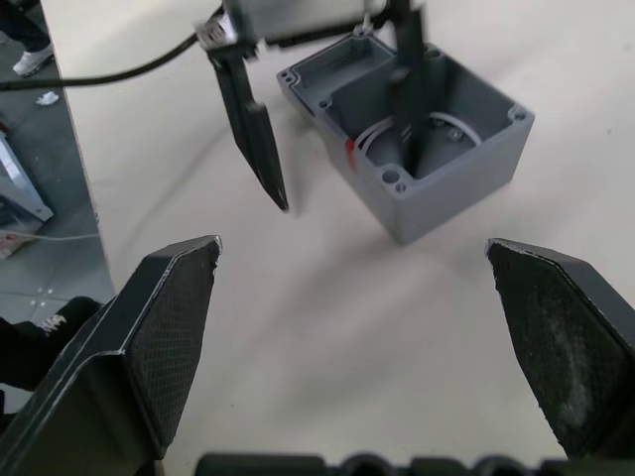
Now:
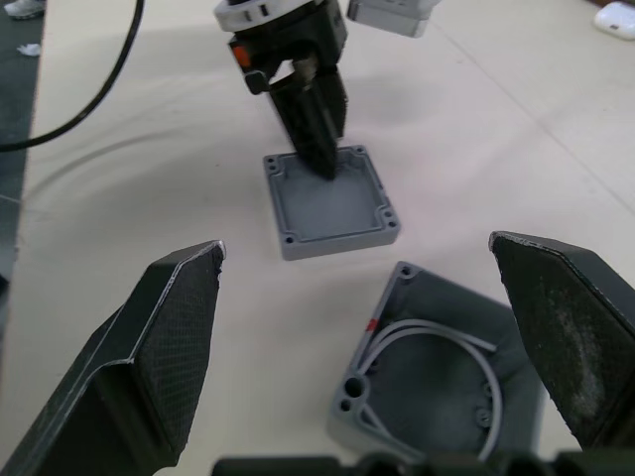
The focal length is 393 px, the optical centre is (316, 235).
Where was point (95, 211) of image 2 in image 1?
[154, 173]
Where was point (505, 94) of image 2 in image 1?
out of view
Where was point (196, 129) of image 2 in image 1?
[211, 79]
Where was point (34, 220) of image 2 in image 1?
[109, 197]
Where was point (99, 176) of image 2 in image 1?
[146, 146]
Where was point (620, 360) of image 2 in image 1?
on the gripper
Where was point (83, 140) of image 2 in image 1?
[122, 125]
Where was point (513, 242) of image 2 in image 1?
on the gripper
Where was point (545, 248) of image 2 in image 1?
on the gripper
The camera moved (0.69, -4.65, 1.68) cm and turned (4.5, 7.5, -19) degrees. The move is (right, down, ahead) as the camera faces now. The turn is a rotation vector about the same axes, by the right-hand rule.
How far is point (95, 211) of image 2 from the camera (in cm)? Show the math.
Match in image 1: (154, 173)
Lens distortion: small
Corrected for the turn = (154, 173) rotated by (-4.5, -7.5, 19) degrees = (120, 141)
Parallax in y = 141 - 211 = -70 px
Pixels from centre = 141 - 235 = -94 px
Depth = (focal length * move down - pixels from centre * move ahead) / parallax = (393 * (-4.65) - (-94) * 1.68) / (-70) = (-1827.45 - (-157.92)) / (-70) = -1669.53 / (-70) = 23.9 cm
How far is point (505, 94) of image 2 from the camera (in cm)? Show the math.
Match in image 1: out of view, so can't triangulate
Estimated depth ~ 34.5 cm
